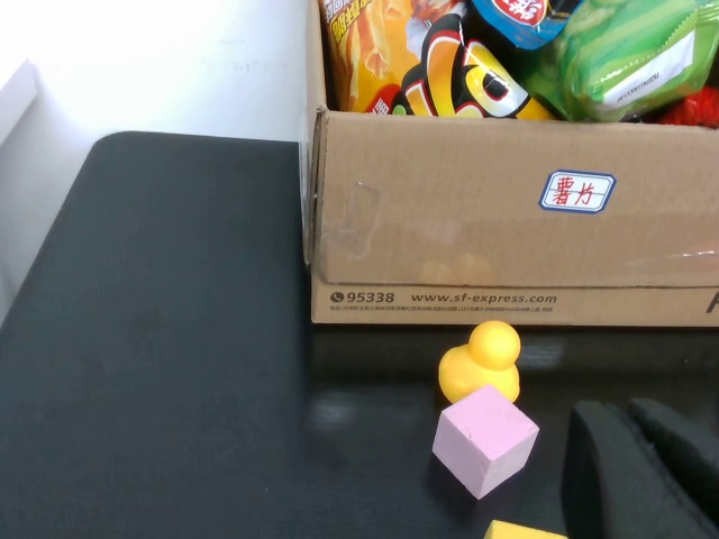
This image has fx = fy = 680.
Estimate the camera's range to the yellow rubber duck. Use inches. A rough figure will do. -> 16
Out of pixel (224,373) and pixel (52,519), which is closer in? -> pixel (52,519)
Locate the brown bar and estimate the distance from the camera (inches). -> Not found
Pixel (181,89) is how far from the camera? Use inches. A rough figure will do. -> 24
Depth to the pink cube, please. Use inches. A rough figure will do. -> 14
